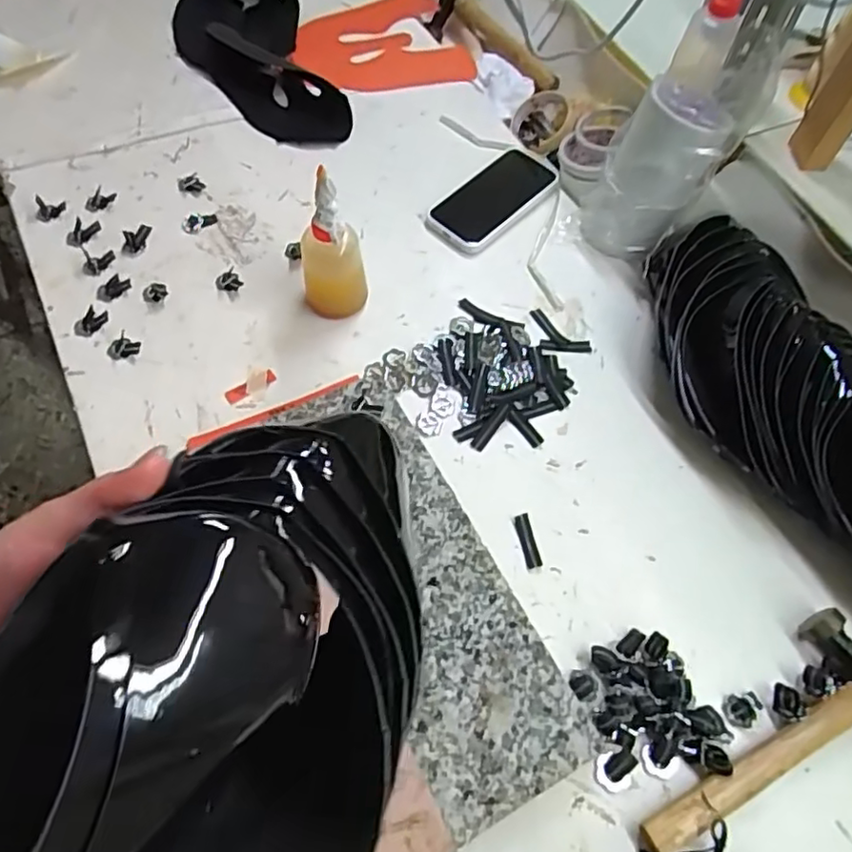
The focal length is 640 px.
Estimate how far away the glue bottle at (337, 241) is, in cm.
62.9
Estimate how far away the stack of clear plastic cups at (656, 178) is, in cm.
69.4
